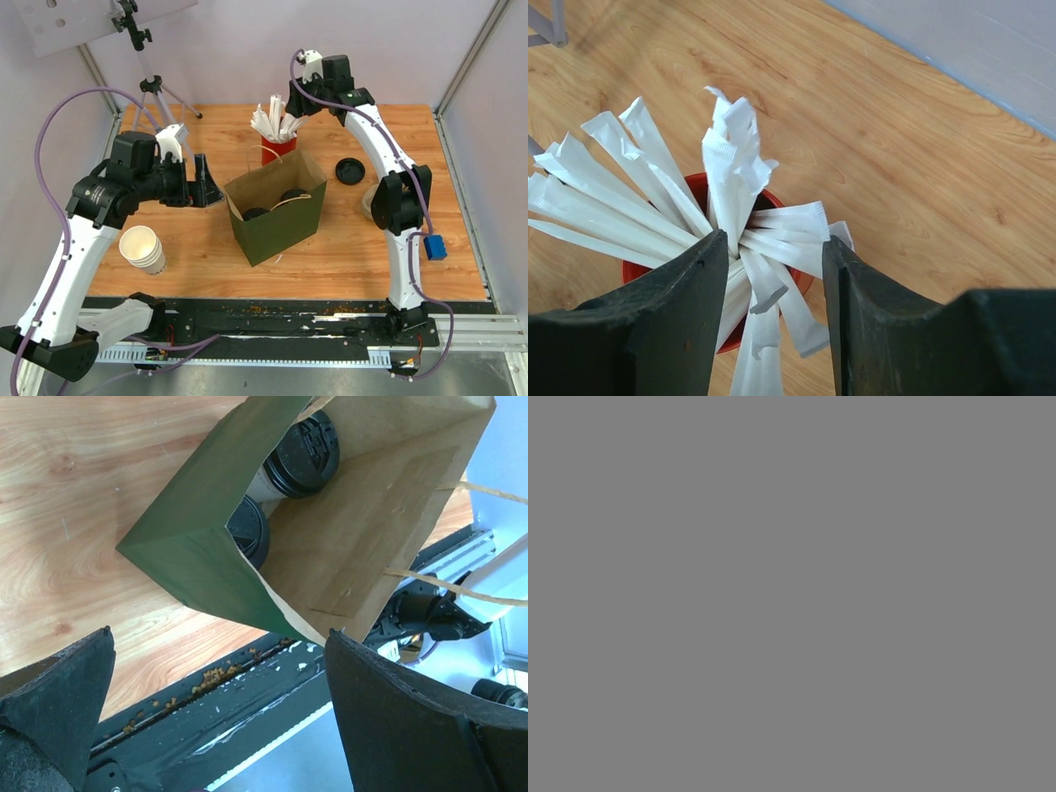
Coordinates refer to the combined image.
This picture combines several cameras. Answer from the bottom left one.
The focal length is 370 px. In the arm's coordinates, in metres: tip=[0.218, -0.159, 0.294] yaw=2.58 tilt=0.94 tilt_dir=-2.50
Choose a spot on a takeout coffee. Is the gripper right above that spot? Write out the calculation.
Takeout coffee: at (301, 442)
Where the gripper would land: (105, 598)
Offset right in the picture ≈ 0.150 m
Offset up in the picture ≈ 0.151 m
Picture right, in the arm's axes = (cos(yaw), sin(yaw)) = (cos(2.58), sin(2.58)) = (-0.846, 0.533)
Picture up, in the arm's axes = (-sin(yaw), cos(yaw)) = (-0.533, -0.846)
Move = offset right * picture right + offset up * picture up = 0.150 * (-0.846, 0.533) + 0.151 * (-0.533, -0.846) = (-0.207, -0.048) m
New position = tip + move = (0.218, -0.159) + (-0.207, -0.048) = (0.011, -0.207) m
Distance to move = sqrt((-0.207)^2 + (-0.048)^2) = 0.212 m
Lined up (within 0.02 m)? 0.212 >= 0.02, so no
